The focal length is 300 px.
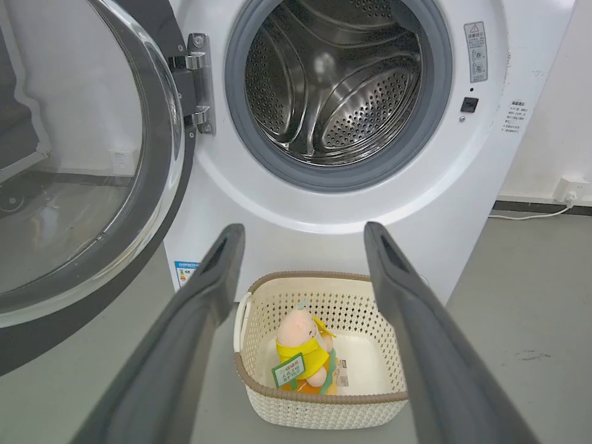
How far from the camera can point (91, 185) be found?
12.92 inches

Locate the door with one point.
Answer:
[43,184]

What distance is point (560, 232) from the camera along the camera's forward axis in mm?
1012

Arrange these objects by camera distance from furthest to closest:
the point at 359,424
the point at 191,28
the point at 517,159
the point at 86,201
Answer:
the point at 517,159 > the point at 359,424 > the point at 191,28 > the point at 86,201

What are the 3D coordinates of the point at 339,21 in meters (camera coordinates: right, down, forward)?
(0.100, -0.471, 0.681)

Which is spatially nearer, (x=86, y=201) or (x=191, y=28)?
(x=86, y=201)

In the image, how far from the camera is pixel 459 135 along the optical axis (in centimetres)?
46.9

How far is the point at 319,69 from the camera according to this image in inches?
29.90

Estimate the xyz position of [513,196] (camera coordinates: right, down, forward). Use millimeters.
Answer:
(829, -97, 1090)

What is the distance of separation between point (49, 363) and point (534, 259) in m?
1.259

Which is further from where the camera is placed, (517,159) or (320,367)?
(517,159)

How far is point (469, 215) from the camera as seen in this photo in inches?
20.71

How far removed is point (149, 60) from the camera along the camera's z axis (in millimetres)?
259

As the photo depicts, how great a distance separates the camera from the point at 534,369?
0.592 meters

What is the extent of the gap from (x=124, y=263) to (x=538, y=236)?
1224mm

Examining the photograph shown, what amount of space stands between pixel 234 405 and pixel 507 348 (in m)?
0.583

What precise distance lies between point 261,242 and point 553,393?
2.127 ft

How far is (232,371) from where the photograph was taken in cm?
57.5
